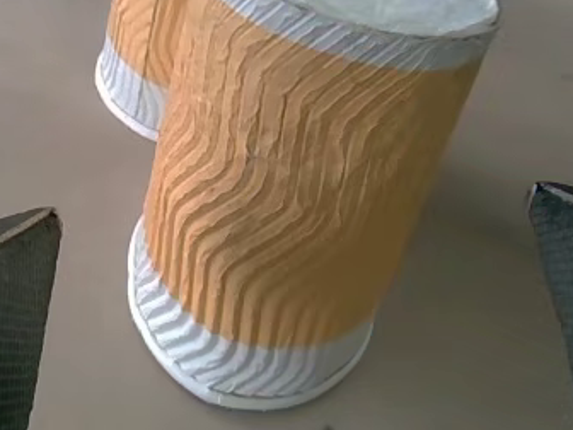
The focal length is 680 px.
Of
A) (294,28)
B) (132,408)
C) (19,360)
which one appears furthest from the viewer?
(132,408)

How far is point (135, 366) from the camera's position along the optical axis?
14.5 cm

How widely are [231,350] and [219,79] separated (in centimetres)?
5.8

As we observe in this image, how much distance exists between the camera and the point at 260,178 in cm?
12.0

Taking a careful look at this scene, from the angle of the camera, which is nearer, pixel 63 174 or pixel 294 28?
pixel 294 28

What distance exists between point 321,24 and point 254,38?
0.011 m

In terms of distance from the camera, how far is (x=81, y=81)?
0.673 ft

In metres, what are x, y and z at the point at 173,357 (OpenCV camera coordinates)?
(-0.025, 0.031, 0.145)

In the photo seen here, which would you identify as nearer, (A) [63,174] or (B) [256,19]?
(B) [256,19]

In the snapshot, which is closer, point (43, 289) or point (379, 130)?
point (43, 289)

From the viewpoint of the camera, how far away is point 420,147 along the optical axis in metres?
0.122

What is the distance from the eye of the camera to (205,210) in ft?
0.424

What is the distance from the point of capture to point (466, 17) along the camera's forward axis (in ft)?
0.378

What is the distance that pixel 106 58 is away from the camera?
197mm

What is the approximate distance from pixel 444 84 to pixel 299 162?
0.028 m

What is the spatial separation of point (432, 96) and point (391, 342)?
0.072m

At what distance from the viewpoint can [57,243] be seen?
0.328 ft

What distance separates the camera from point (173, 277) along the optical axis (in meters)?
0.141

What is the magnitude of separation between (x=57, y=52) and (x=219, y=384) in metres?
0.127

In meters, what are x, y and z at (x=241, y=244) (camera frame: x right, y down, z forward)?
(-0.009, 0.006, 0.128)

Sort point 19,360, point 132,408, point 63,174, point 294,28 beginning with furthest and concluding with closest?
point 63,174
point 132,408
point 294,28
point 19,360

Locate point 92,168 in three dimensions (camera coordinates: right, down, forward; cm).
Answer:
(-5.3, -1.3, 18.2)

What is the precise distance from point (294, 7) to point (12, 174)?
0.102 meters
